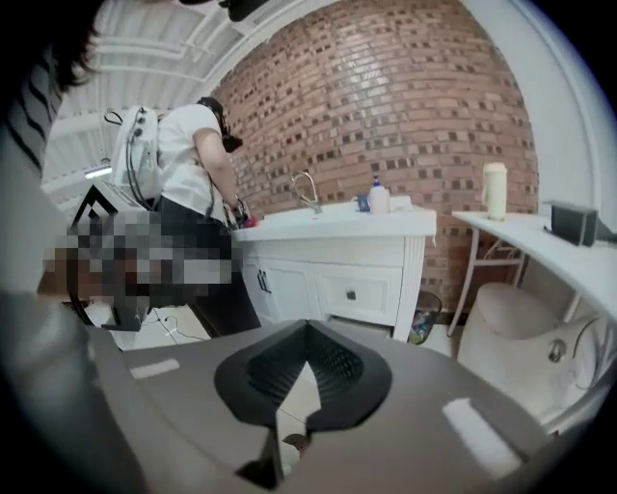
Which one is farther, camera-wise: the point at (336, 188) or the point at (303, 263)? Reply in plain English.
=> Probably the point at (336, 188).
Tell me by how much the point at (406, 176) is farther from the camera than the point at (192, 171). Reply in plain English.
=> It's 0.279 m deeper.
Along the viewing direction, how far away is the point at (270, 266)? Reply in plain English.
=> Estimated at 0.636 m.
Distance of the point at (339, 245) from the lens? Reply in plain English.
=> That's 0.432 m.
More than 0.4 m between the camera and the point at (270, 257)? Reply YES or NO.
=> YES
